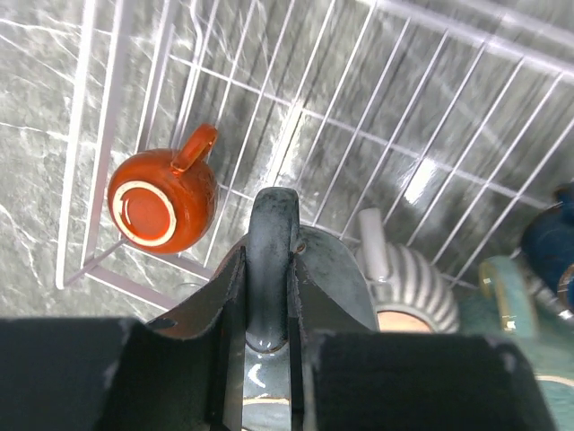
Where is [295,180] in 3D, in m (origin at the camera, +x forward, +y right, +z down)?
(0.336, 0.009, -0.035)

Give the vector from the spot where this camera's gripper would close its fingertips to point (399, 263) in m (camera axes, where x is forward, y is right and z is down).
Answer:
(0.090, 0.084, 0.014)

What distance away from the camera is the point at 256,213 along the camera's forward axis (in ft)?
0.432

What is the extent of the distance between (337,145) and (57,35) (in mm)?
278

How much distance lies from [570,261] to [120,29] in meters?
0.390

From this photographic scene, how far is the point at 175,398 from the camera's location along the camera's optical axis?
0.167 ft

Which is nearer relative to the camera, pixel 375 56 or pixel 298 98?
pixel 375 56

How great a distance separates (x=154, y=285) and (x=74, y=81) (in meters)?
0.231

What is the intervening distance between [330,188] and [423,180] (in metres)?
0.084

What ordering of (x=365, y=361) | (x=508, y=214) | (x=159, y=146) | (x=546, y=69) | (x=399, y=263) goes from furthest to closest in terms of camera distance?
(x=159, y=146), (x=508, y=214), (x=546, y=69), (x=399, y=263), (x=365, y=361)

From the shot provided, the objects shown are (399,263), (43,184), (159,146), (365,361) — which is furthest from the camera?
(43,184)

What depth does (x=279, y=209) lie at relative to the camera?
13.1cm

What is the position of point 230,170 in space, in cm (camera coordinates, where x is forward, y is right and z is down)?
(34.3, -5.3, -4.6)

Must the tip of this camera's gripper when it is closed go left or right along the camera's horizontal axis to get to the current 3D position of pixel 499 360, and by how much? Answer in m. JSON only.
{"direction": "right", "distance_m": 0.025}

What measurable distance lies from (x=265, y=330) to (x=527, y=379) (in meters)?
0.098

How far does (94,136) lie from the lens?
354 millimetres

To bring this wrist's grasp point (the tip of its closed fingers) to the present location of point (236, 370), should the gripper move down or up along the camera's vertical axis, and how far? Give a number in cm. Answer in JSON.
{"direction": "down", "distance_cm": 2.1}

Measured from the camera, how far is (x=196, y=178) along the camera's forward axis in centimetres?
26.2

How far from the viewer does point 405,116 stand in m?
0.297

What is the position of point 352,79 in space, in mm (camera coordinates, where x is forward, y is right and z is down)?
(293, 56, -116)

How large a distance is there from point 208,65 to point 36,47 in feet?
0.563

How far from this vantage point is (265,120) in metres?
0.319

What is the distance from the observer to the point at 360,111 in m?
0.302

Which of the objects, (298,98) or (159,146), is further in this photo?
(159,146)

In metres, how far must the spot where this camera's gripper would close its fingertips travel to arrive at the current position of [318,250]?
0.036

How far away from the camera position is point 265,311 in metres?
0.121

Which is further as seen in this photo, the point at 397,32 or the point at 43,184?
the point at 43,184
